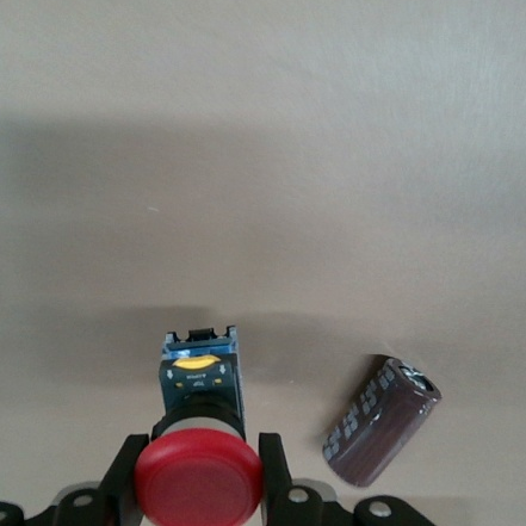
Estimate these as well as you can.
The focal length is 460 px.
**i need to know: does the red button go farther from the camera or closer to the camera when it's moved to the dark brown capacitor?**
farther

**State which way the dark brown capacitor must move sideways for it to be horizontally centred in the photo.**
left

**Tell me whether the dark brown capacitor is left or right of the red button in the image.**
right

